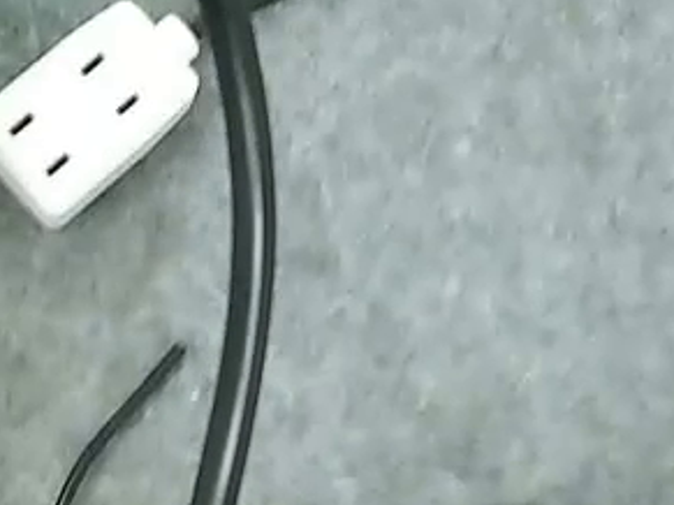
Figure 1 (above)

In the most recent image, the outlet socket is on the left.
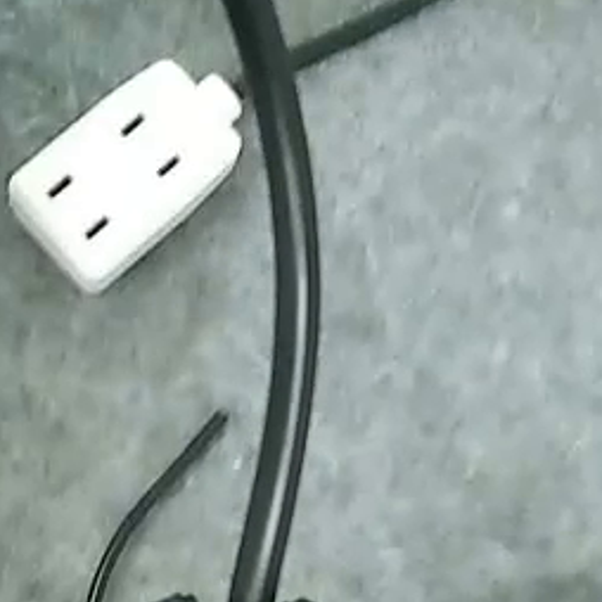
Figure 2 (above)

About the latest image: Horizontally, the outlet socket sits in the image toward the left.
